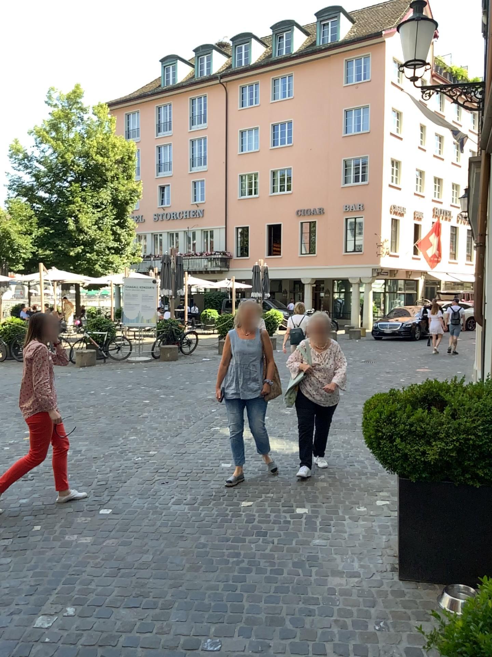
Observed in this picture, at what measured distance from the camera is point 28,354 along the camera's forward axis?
14.2 feet

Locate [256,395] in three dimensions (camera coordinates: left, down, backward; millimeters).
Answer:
(-82, 613, -4895)

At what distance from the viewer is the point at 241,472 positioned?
4777mm

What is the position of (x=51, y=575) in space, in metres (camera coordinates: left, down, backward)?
(1.17, 1.48, -3.27)

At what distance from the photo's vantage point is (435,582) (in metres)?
3.09

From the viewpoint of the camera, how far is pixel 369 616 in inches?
110

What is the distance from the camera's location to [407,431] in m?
3.15

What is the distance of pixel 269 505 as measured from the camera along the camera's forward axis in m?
4.34

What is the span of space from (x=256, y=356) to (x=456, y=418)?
82.6 inches

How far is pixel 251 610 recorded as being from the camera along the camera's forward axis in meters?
2.87

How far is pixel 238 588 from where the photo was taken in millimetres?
3098

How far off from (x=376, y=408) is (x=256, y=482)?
6.18ft

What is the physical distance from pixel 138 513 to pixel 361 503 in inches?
69.1

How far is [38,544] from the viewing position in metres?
3.69

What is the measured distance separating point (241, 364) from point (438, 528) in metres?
2.22

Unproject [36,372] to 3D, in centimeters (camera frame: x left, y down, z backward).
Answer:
(167, 36, -434)

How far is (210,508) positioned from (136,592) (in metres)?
1.28
